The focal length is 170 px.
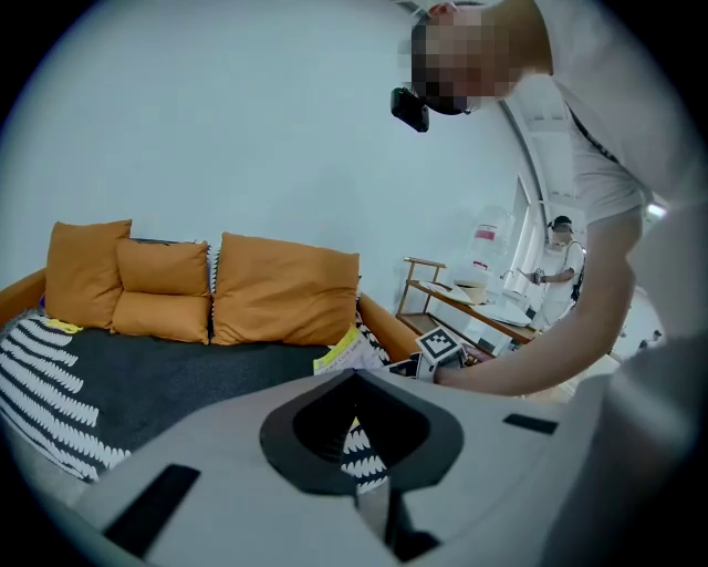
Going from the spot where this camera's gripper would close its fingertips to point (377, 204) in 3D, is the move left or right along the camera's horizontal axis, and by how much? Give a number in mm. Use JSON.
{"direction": "right", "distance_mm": 120}

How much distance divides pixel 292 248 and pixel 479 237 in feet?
4.080

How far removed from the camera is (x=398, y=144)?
0.714 meters

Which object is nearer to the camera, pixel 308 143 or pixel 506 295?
pixel 308 143

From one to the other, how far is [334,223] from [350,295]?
346 millimetres

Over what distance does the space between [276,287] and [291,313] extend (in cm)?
10.2

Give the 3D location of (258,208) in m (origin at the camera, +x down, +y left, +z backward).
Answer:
(-0.309, 0.377, -0.581)

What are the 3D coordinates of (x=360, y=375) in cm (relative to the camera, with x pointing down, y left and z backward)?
(5.6, -0.5, -9.6)

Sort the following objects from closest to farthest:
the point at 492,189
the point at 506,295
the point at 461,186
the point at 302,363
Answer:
the point at 302,363, the point at 461,186, the point at 492,189, the point at 506,295

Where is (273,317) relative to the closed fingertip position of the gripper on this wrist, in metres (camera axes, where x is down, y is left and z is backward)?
(0.049, 0.266, -0.403)

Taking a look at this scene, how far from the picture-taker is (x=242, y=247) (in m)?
0.493

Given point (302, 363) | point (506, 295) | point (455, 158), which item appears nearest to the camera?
point (302, 363)

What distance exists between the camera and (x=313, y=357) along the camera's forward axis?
51.8 centimetres

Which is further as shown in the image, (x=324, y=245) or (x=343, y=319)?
(x=324, y=245)

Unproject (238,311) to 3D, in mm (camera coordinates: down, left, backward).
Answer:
(82, 364, -468)

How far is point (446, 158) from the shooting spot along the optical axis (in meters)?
0.863

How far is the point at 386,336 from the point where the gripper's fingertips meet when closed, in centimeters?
50.5

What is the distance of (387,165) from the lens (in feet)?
2.424

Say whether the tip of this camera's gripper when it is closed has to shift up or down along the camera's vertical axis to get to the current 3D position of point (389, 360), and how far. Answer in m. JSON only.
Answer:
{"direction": "down", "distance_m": 0.192}

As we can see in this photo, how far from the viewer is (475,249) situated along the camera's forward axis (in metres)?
1.058

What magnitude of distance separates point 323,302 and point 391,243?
54.3 centimetres

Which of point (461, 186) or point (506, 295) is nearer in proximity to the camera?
point (461, 186)

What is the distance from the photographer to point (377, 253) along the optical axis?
895 mm

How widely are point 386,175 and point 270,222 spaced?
24.00 inches

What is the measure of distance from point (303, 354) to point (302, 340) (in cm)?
5.5

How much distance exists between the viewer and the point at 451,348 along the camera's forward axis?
10.38 inches

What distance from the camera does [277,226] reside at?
2.100 feet
